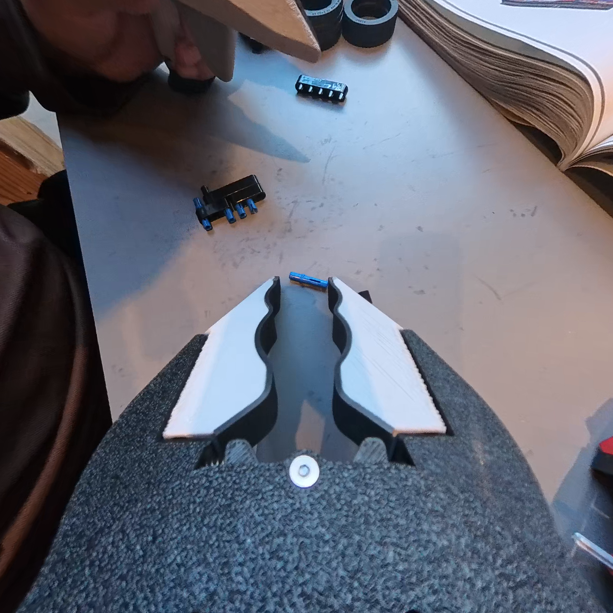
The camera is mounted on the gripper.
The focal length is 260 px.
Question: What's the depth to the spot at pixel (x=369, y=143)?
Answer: 7.2 inches.

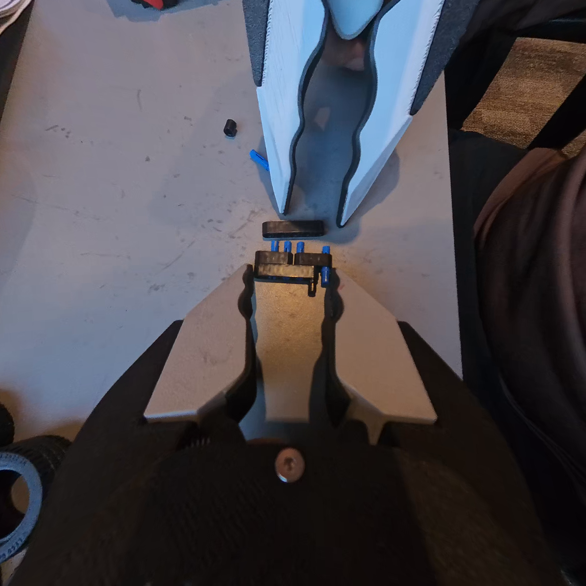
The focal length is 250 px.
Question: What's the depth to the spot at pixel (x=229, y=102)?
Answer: 7.3 inches.

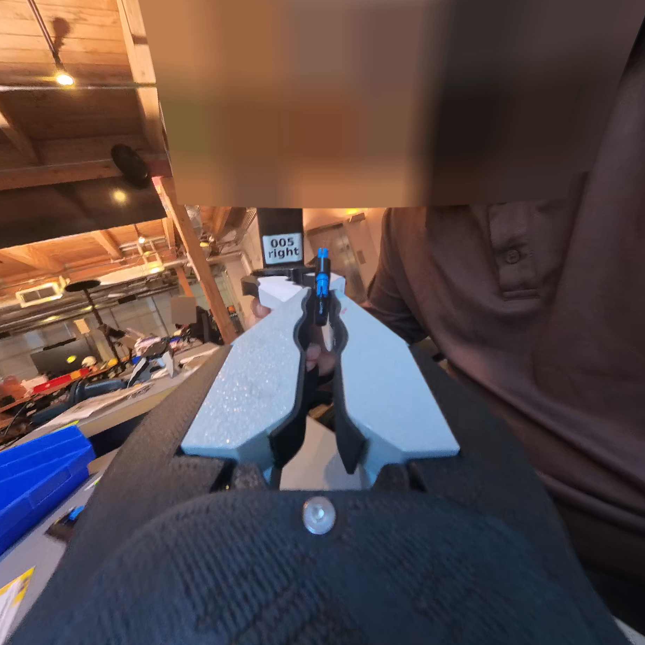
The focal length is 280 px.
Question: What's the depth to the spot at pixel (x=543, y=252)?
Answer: 8.4 inches.

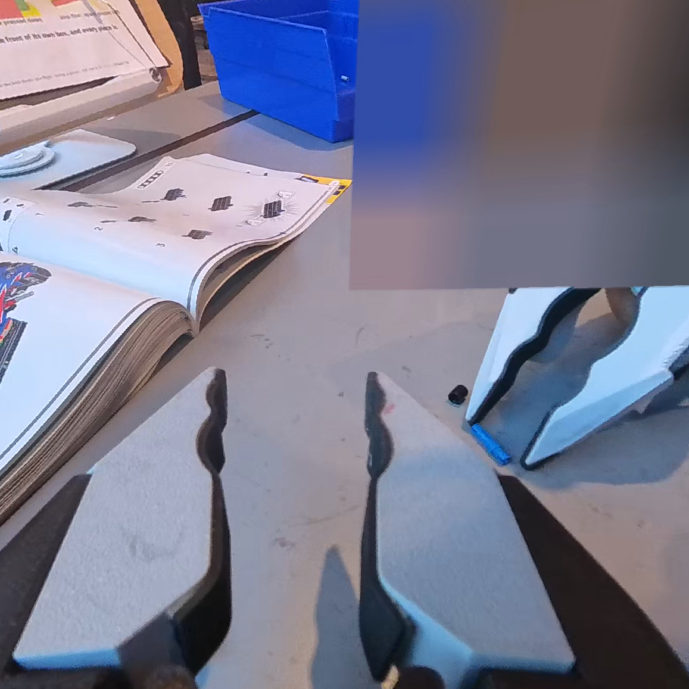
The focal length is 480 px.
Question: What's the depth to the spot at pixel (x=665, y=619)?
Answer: 6.7 inches.

